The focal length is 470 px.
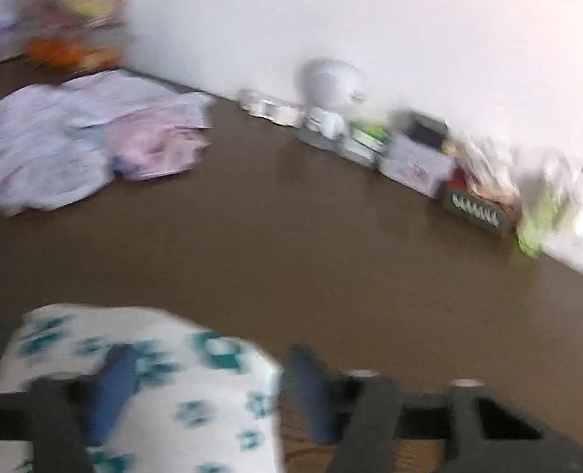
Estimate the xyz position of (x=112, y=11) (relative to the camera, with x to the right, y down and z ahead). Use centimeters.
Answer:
(-33.1, -44.0, 78.8)

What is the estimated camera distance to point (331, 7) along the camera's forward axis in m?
0.71

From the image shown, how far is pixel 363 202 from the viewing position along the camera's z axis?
0.57 meters

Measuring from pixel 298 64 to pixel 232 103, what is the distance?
13.4 cm

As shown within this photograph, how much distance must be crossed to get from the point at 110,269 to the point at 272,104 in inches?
19.57

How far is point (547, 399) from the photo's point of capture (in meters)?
0.35

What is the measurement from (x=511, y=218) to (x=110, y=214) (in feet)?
1.77

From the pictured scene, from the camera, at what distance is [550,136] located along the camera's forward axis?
25.67 inches

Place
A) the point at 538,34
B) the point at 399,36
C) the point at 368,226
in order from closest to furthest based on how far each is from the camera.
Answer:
the point at 368,226 < the point at 538,34 < the point at 399,36

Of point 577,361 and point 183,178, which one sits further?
point 183,178

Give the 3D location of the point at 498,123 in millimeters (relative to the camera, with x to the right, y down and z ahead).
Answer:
(331, -176, 683)

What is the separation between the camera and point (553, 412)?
0.34m

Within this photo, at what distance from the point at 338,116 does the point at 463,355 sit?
0.46 m

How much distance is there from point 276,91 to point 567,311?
592 millimetres

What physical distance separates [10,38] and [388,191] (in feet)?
2.52

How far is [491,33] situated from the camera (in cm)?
63.2

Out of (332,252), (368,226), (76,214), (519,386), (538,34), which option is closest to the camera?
(519,386)

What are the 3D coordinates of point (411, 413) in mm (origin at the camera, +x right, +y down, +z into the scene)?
(25, 35, 87)

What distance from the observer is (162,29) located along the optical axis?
847 mm

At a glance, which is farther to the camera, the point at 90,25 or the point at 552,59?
the point at 90,25

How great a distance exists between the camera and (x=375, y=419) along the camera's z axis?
80 mm

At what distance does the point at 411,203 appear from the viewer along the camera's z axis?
1.999 ft

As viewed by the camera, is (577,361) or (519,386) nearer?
(519,386)
